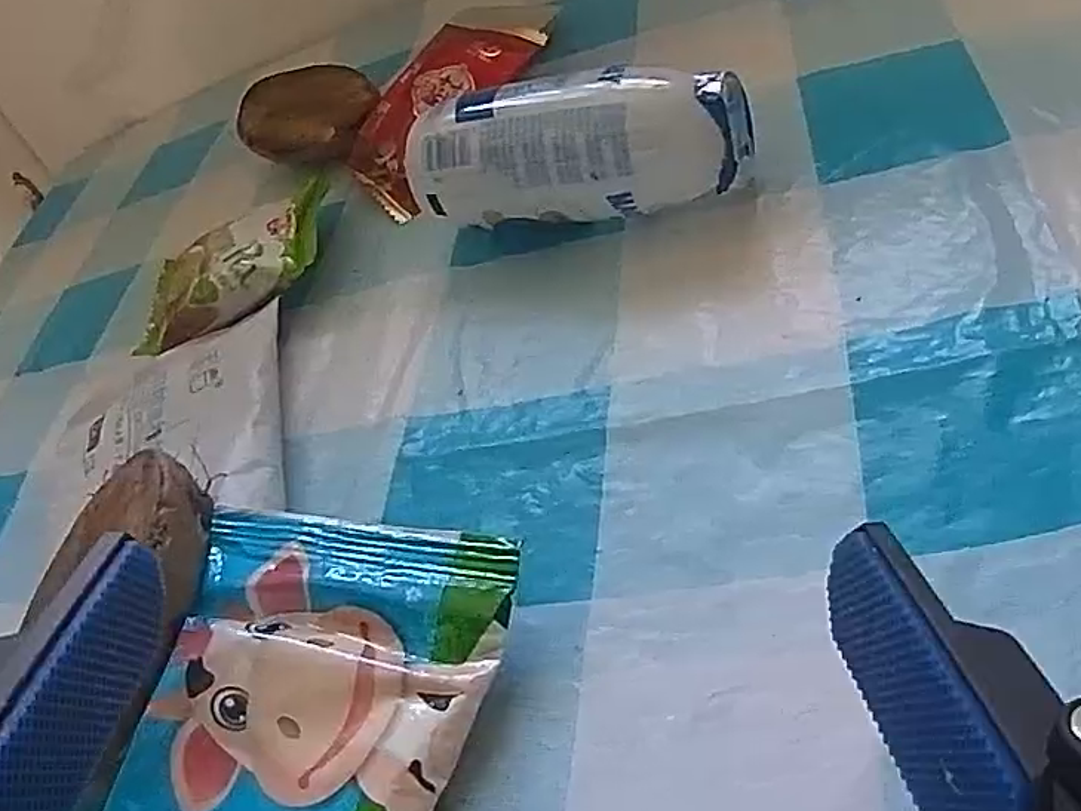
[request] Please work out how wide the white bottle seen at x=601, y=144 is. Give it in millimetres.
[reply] 39 millimetres, roughly.
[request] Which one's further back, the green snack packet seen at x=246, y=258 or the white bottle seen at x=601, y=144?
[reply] The green snack packet is the farther one.
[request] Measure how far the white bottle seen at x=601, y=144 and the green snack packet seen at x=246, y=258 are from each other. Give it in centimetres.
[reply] Looks like 12.8 centimetres.
